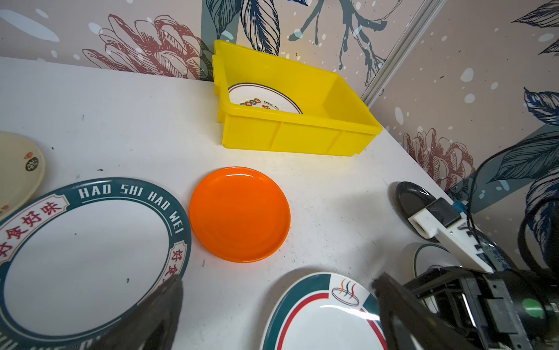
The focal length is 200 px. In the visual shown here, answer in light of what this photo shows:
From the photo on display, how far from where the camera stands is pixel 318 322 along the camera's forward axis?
253 millimetres

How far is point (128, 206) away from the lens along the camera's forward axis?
0.836 feet

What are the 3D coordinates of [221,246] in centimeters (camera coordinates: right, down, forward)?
(-7.5, 9.3, 26.0)

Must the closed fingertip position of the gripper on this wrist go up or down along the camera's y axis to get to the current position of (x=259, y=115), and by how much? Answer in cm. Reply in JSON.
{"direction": "up", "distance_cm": 13.9}

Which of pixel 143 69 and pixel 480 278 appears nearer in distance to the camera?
pixel 480 278

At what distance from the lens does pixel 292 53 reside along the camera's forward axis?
1.889ft

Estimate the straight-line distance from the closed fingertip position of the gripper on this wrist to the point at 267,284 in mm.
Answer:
189

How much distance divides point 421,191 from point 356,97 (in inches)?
11.02

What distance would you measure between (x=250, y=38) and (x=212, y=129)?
0.862 feet

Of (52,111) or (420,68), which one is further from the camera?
(420,68)

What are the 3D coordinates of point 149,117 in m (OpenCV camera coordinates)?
(-0.241, -0.094, 0.366)

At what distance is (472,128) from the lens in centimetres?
55.2

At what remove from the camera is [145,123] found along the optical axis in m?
0.35

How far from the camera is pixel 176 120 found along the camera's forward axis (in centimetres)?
38.6

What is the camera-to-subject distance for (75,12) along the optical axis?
1.148ft

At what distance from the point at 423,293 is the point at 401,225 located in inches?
8.29

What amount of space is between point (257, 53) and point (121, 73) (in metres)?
0.30

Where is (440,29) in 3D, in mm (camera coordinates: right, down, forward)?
(496, -404, 597)

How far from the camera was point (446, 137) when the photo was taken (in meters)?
0.61

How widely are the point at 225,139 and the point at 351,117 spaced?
1.104 ft

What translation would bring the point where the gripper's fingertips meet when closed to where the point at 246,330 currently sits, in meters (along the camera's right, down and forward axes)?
(-0.036, 0.119, 0.127)

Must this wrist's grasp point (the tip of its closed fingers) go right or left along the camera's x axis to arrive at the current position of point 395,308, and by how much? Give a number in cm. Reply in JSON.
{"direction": "right", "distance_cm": 4.8}

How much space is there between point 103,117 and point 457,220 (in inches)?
21.59

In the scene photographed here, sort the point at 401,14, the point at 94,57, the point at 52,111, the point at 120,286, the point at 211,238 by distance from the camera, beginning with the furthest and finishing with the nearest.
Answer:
the point at 401,14 → the point at 94,57 → the point at 52,111 → the point at 211,238 → the point at 120,286

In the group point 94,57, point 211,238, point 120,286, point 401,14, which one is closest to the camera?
point 120,286

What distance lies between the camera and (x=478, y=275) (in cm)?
21.5

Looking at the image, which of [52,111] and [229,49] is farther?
[229,49]
